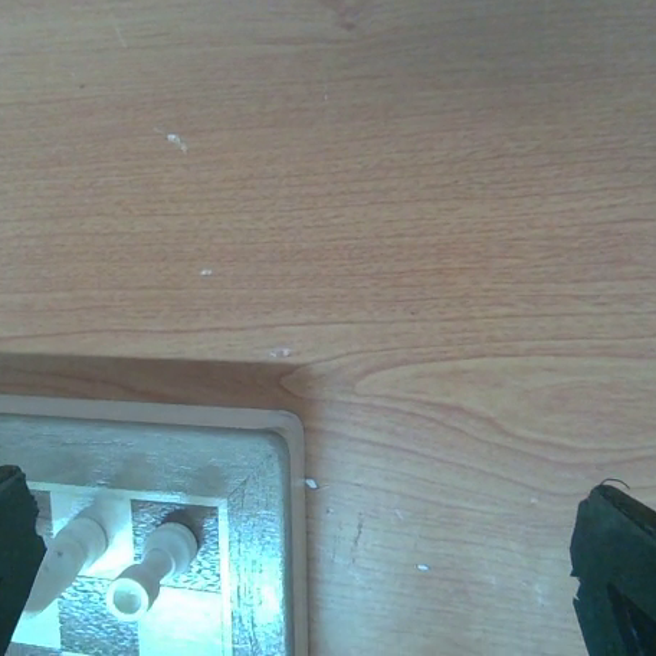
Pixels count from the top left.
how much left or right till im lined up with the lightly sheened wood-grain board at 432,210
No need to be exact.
Something like 0.04 meters right.

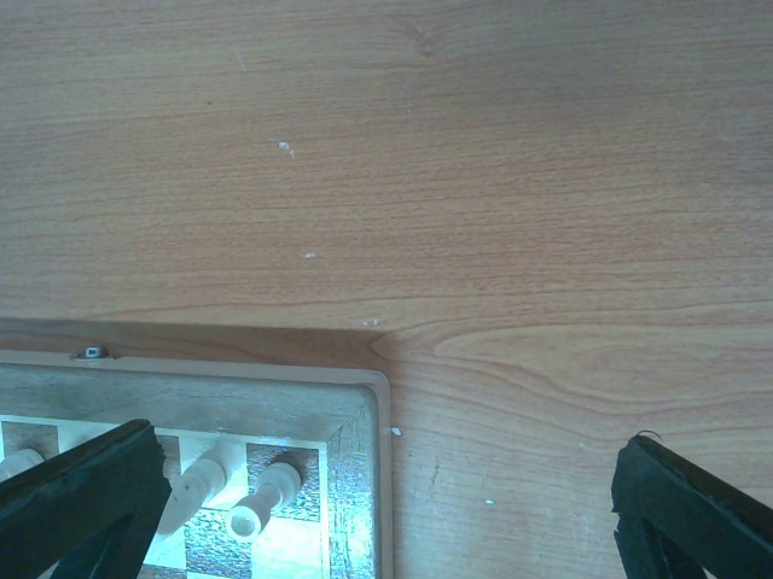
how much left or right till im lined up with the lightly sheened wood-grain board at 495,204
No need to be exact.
Something like 0.04 meters right.

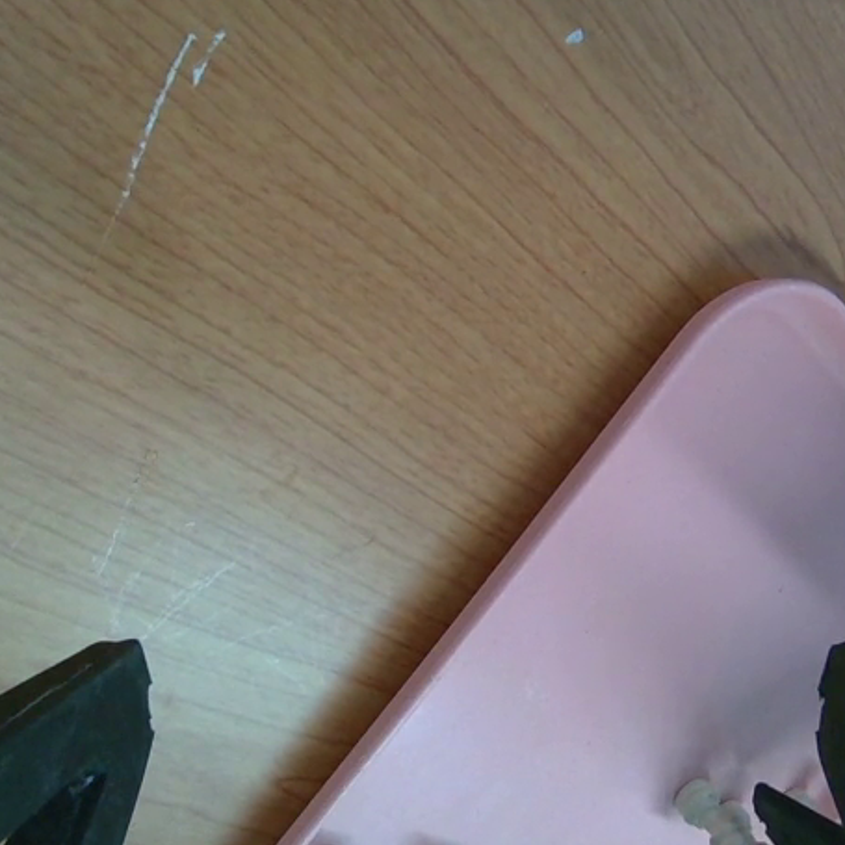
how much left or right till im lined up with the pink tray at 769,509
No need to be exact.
Something like 0.09 meters right.

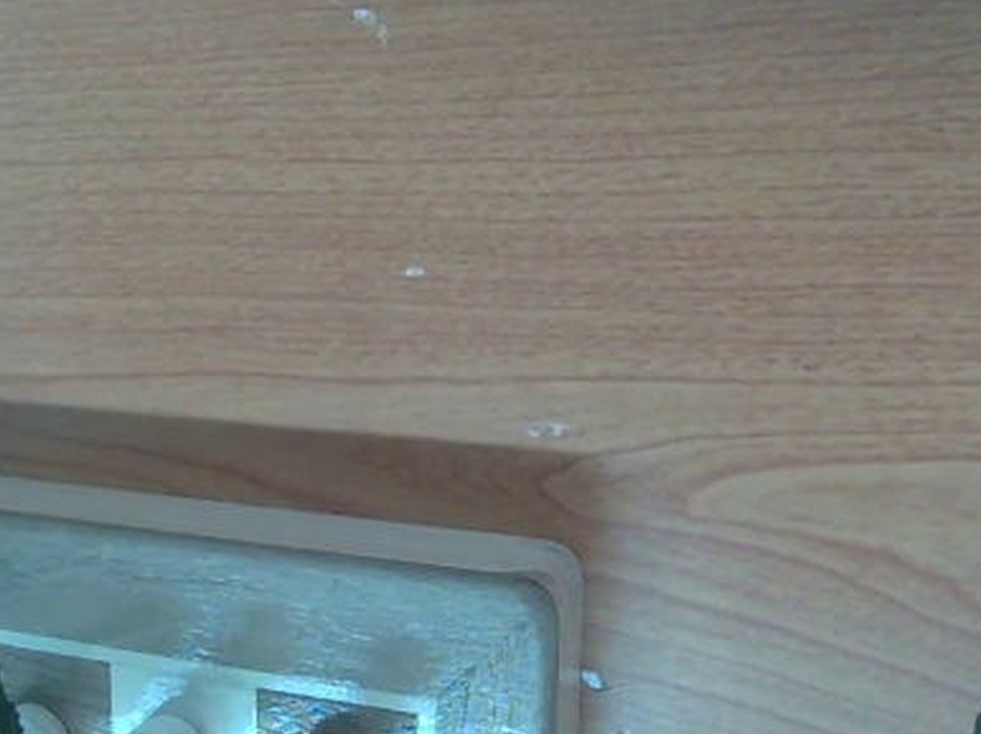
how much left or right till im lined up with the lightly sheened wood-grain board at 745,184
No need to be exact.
Something like 0.04 meters right.

